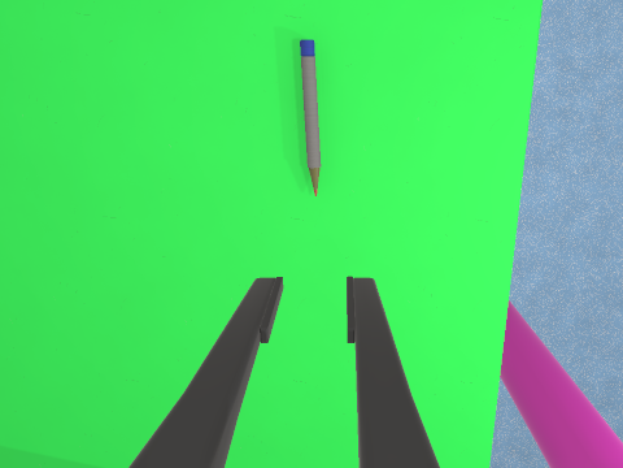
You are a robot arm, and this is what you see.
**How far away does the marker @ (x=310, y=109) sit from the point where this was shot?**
41.2 cm

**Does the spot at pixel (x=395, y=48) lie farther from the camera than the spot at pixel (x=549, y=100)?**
no

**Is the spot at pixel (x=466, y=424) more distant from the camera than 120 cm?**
no

